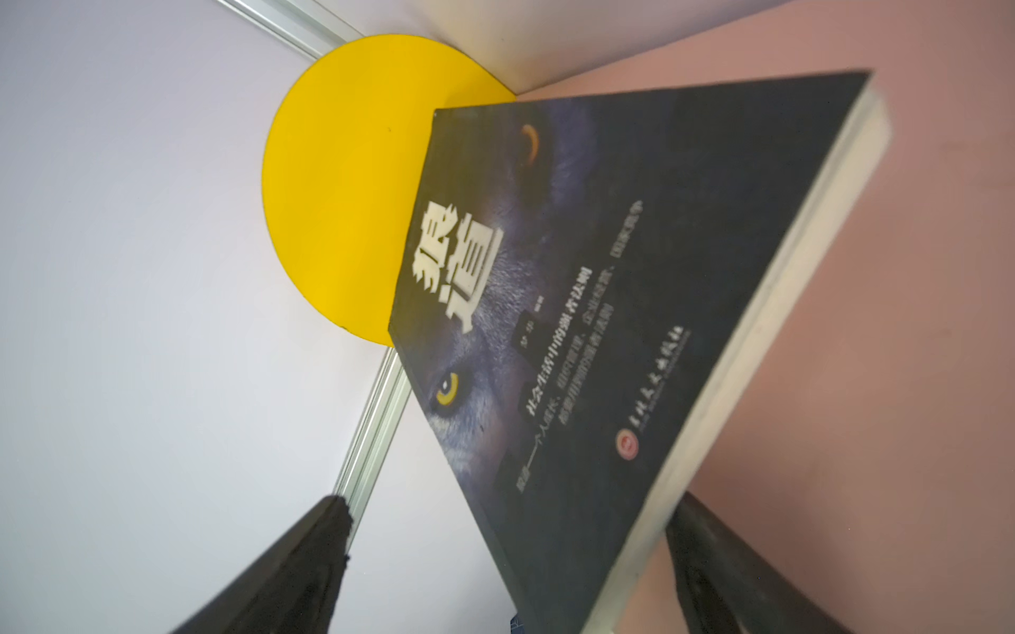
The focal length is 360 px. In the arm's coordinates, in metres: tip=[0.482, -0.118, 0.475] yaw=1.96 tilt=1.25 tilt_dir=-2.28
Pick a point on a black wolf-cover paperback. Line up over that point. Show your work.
Black wolf-cover paperback: at (603, 328)
Going straight down, the gripper lands at: (533, 511)
Error right in the picture ~ 0.037 m
Error up in the picture ~ 0.037 m
Picture right, in the arm's axes = (cos(yaw), sin(yaw)) = (cos(1.96), sin(1.96)) = (-0.379, 0.925)
Picture up, in the arm's axes = (-sin(yaw), cos(yaw)) = (-0.925, -0.379)
Move = error right * picture right + error up * picture up = 0.037 * (-0.379, 0.925) + 0.037 * (-0.925, -0.379) = (-0.048, 0.020) m
New position = tip + move = (0.482, -0.118) + (-0.048, 0.020) = (0.434, -0.098) m
Length of the move = sqrt((-0.048)**2 + 0.020**2) = 0.052 m
Lined up already (within 0.02 m)? 0.052 >= 0.02, so no
